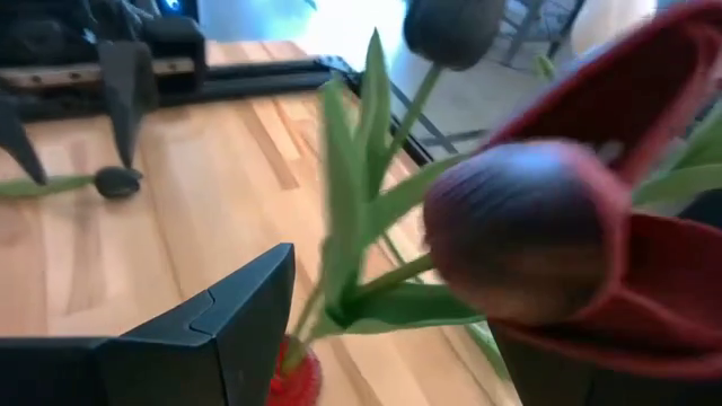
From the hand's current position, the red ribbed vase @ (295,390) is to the left.
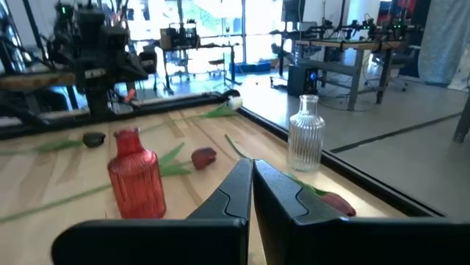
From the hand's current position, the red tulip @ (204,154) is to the left.
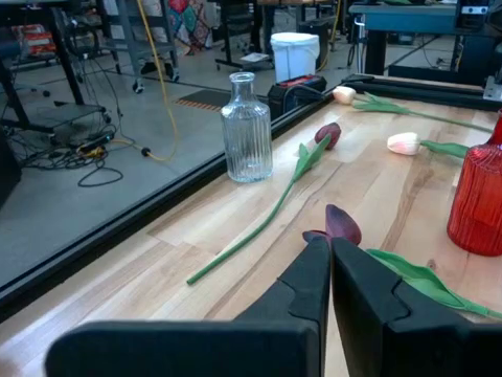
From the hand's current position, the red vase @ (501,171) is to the right.
